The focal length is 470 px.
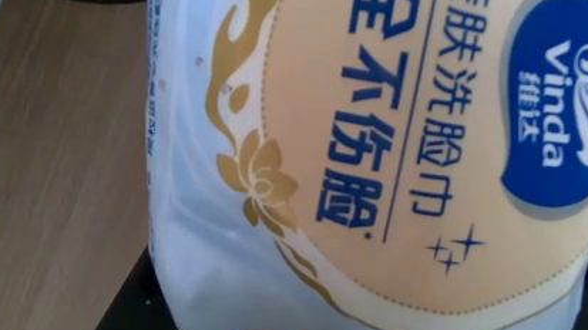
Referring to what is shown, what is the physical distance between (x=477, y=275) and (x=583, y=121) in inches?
0.97

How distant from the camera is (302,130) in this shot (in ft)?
0.19

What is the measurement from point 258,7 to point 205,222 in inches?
1.22

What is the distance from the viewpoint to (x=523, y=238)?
0.06 meters

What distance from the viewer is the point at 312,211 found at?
2.42 inches

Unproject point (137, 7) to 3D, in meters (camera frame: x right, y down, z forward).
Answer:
(-0.068, -0.069, 0.206)

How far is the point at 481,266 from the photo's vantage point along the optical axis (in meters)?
0.06

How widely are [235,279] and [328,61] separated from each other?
0.113ft

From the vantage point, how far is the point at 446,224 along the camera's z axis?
6.1 cm

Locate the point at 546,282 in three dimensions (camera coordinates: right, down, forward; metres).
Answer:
(0.037, 0.017, 0.065)

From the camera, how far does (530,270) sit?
0.06 m

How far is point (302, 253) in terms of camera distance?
64mm

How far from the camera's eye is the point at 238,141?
6.2 cm

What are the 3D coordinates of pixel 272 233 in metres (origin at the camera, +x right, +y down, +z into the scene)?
(-0.003, 0.010, 0.064)

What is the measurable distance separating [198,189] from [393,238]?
2.8 centimetres

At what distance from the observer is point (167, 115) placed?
0.218 feet
